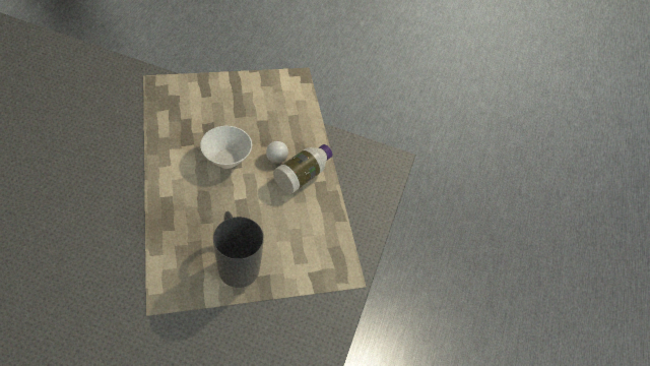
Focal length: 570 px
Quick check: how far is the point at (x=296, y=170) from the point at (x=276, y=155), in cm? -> 6.4 cm
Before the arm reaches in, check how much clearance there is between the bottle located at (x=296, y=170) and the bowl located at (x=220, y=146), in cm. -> 5.5 cm
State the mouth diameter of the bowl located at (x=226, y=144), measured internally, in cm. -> 9.1 cm
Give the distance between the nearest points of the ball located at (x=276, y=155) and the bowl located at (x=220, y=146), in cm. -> 3.2 cm
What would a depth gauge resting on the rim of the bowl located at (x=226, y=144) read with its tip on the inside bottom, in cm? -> 4.0 cm
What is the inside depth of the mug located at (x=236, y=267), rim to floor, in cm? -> 9.7 cm
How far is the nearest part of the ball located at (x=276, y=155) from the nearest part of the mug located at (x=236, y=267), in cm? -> 17.2 cm
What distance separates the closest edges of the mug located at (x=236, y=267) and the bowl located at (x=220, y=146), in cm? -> 12.1 cm
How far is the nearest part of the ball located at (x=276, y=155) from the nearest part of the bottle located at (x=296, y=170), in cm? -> 1.4 cm
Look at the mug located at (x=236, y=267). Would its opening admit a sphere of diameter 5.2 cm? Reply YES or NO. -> YES
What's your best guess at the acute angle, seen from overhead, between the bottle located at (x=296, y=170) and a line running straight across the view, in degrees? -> 45 degrees
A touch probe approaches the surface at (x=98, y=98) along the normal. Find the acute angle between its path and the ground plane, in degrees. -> 90 degrees
